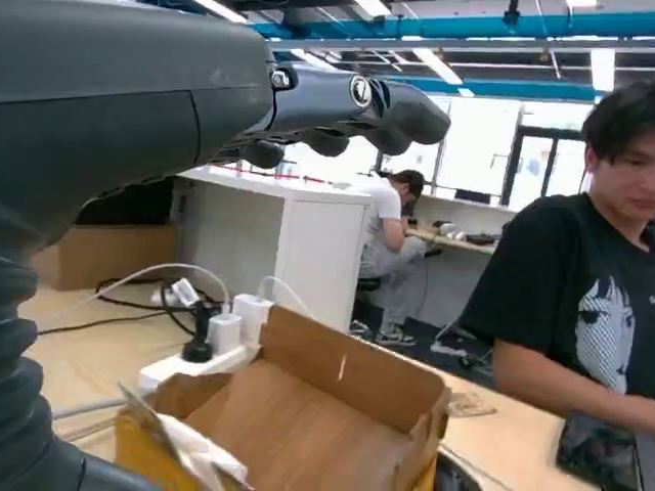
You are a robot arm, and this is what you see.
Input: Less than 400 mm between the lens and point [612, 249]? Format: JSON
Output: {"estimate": false}
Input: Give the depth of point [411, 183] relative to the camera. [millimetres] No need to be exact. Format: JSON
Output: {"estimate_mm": 2668}
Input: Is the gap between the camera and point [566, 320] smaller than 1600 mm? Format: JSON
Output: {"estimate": true}
